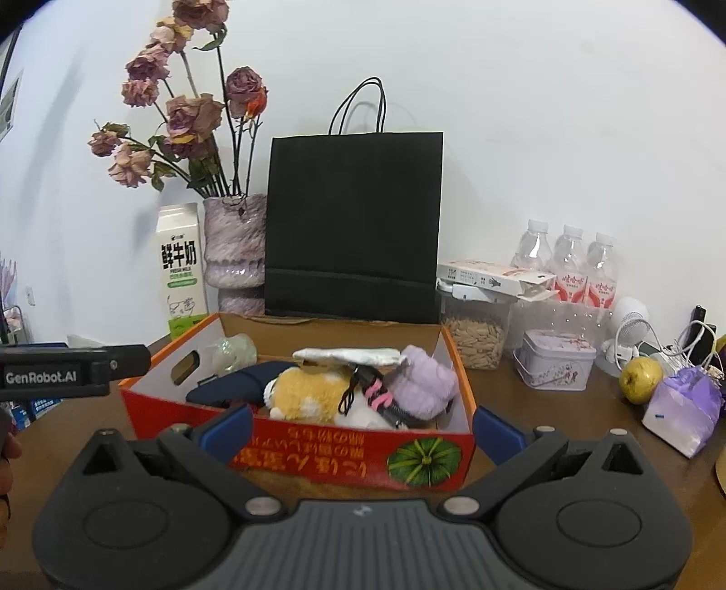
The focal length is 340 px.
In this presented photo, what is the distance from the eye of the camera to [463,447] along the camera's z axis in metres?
0.237

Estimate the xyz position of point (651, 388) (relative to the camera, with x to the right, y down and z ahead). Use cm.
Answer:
(38.9, 8.2, 32.7)

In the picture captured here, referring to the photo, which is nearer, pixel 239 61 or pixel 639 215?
pixel 639 215

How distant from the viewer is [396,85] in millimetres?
446

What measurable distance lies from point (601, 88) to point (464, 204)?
0.354 m

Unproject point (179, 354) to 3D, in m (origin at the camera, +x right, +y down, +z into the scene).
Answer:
(-0.221, 0.032, 0.358)

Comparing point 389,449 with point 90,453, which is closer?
point 90,453

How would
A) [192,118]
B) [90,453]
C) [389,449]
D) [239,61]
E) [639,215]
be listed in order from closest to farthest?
[90,453] < [389,449] < [192,118] < [639,215] < [239,61]

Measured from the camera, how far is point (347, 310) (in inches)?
18.77

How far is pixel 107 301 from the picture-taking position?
2.494 feet

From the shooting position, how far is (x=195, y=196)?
0.594m

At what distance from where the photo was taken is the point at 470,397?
0.277 meters

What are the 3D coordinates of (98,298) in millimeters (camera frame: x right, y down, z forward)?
(-788, -86, 768)

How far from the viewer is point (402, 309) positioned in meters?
0.455

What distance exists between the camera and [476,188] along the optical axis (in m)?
0.481

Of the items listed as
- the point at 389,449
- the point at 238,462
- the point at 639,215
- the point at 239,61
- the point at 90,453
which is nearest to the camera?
the point at 90,453

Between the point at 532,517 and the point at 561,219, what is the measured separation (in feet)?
1.789

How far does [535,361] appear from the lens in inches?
16.18

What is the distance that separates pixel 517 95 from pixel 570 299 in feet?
1.119

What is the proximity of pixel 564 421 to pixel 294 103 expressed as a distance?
2.106ft

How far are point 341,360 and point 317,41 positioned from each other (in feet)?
1.845

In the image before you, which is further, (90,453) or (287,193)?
(287,193)

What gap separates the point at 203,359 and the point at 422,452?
1.011 ft
